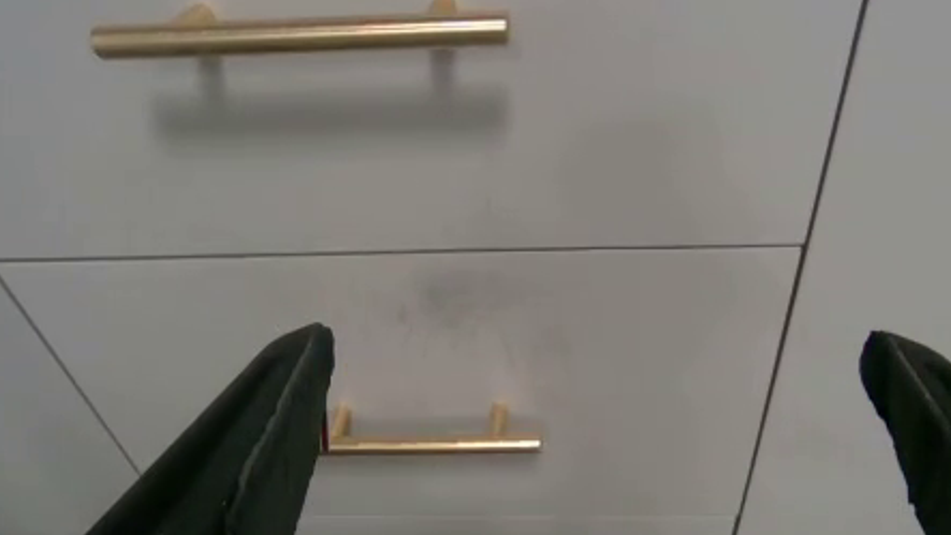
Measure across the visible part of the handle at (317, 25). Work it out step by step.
True size ≈ 13.9 cm
Edge pixels: (90, 34), (506, 18)
Size in the image = sqrt((506 - 90)^2 + (34 - 18)^2) = 416 px
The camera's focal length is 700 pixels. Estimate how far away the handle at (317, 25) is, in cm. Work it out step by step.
Distance = focal length * true size / size in the image = 700 * 13.9 / 416 = 23.4 cm
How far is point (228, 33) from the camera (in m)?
0.23
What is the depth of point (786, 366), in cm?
38.6
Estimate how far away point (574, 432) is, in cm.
42.6
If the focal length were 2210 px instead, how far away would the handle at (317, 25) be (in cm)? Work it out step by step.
Distance = focal length * true size / size in the image = 2210 * 13.9 / 416 = 73.8 cm
